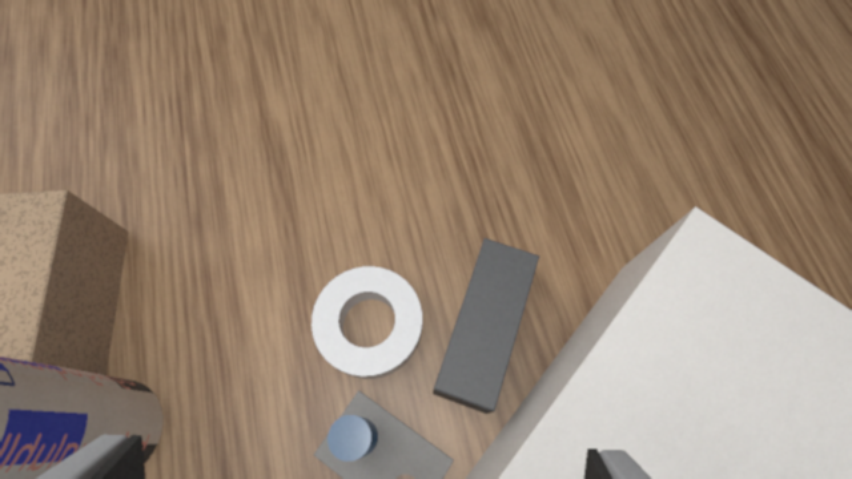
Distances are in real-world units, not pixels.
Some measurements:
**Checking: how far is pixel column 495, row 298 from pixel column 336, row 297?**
~9.0 cm

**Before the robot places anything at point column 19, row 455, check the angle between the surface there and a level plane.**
~90 deg

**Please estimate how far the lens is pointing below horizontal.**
~69 deg

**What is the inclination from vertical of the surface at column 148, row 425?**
~0 deg

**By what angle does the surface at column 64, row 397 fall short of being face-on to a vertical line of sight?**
~90 deg

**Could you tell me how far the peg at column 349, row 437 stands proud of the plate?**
~3.9 cm

